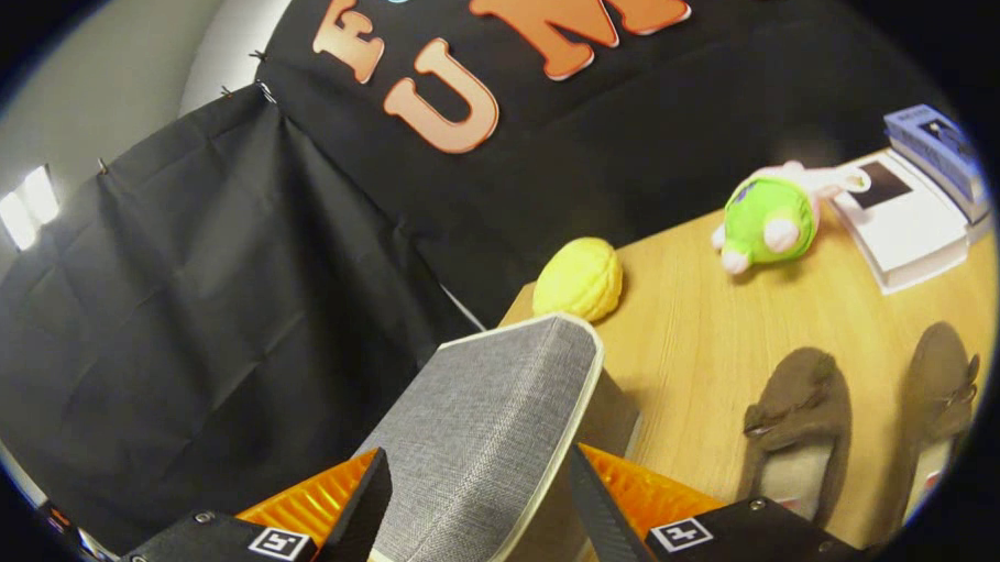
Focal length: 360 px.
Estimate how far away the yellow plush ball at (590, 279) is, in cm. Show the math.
Physical size ≈ 13.1 cm
Endpoints: (541, 273), (622, 283)
Size in the image = sqrt((622 - 541)^2 + (283 - 273)^2) = 82 px
Depth = focal length * physical size / size in the image = 360 * 13.1 / 82 = 57.5 cm
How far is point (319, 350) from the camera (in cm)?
93.5
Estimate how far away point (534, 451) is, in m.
0.214
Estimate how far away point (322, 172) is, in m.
1.038
